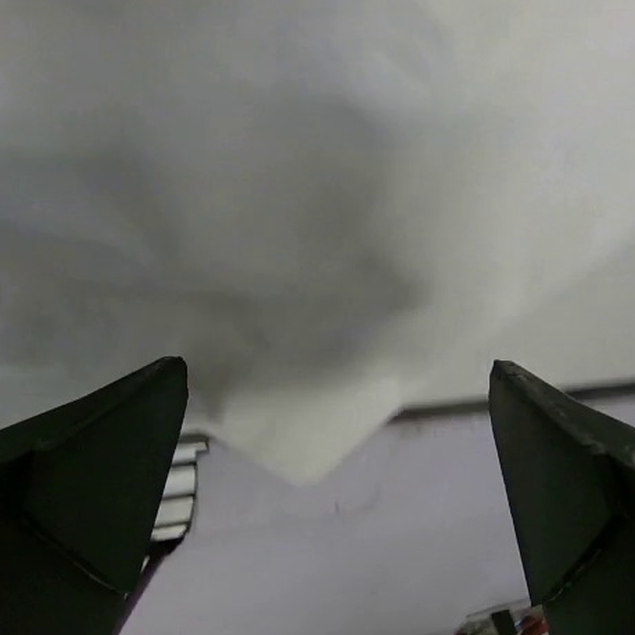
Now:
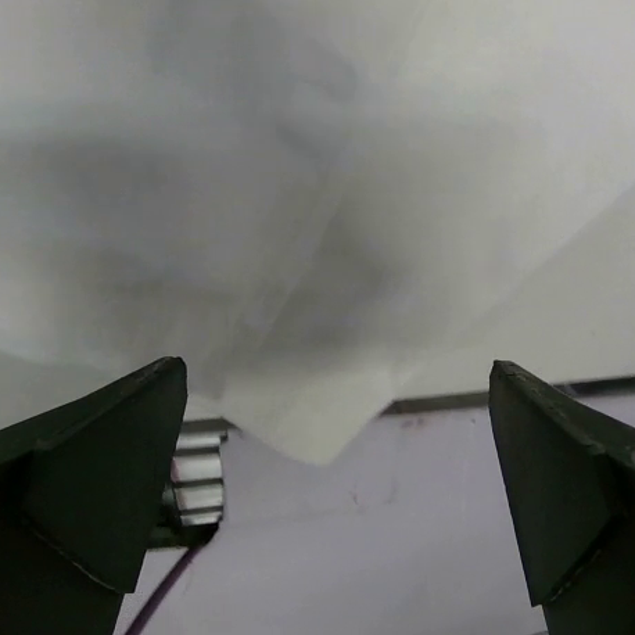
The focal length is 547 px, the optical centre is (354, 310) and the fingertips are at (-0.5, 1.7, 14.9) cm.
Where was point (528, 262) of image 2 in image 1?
[552, 281]
